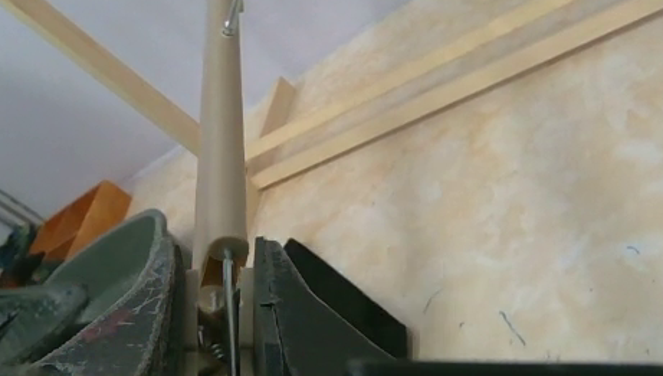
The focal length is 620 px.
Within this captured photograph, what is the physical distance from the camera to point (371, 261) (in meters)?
0.422

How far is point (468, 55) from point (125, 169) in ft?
1.817

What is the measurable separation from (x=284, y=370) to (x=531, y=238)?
29.4 cm

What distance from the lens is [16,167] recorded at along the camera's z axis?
0.869 m

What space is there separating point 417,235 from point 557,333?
118 millimetres

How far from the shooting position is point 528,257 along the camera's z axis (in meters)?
0.342

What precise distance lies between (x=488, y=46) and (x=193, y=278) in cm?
35.5

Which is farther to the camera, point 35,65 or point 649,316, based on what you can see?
point 35,65

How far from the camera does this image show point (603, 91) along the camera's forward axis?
37.4 centimetres

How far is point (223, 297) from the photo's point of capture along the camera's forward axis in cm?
13.2

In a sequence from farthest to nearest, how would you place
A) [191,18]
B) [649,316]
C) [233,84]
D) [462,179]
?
[191,18]
[462,179]
[649,316]
[233,84]

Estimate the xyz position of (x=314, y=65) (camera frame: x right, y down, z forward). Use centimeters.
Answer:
(-2.0, -13.1, 66.8)

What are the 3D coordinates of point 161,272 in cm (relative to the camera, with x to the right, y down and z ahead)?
(-3.2, 1.6, 11.3)

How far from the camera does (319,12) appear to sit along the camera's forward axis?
0.629 meters

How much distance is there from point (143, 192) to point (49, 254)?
5.80 inches

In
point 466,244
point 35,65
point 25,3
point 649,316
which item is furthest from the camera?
point 35,65

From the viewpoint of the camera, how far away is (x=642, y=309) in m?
0.287

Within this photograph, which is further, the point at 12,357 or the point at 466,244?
the point at 466,244

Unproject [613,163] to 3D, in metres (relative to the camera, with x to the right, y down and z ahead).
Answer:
(0.143, -0.013, 0.340)

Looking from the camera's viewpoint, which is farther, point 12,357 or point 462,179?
point 462,179

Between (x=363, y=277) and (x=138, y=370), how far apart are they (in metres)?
0.354

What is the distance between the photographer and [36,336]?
287 mm

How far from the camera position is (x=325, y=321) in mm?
94
